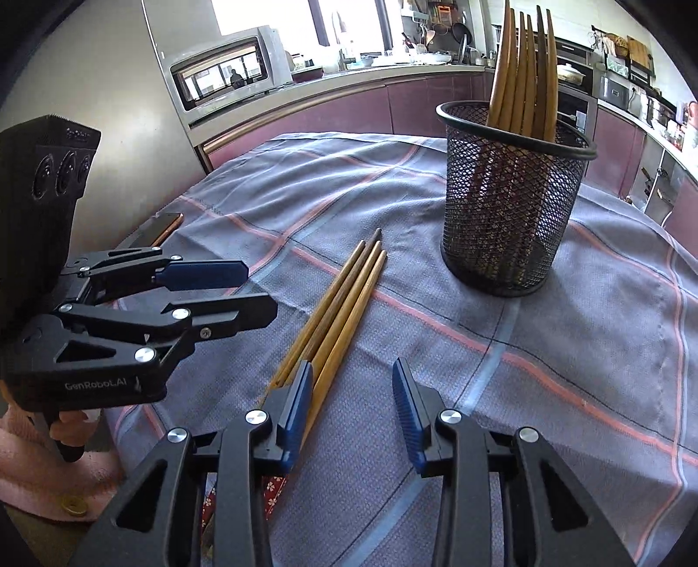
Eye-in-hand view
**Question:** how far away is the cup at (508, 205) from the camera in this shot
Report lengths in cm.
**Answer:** 10.6

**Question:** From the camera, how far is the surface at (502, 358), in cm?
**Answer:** 11.9

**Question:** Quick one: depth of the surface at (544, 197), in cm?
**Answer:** 9.3

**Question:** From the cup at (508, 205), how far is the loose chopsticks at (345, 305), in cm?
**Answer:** 10.5

